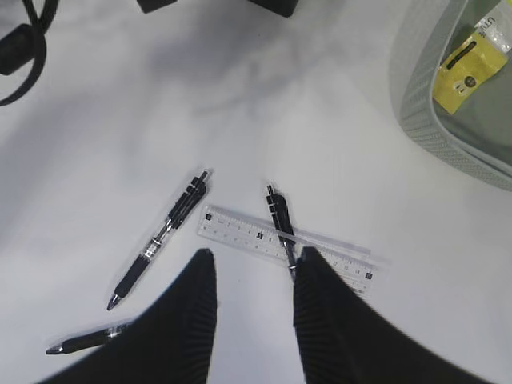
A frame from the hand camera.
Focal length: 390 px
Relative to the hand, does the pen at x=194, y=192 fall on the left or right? left
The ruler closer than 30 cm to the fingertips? Yes
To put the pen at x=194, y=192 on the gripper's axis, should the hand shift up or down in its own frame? Down
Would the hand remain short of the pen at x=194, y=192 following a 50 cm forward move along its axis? No
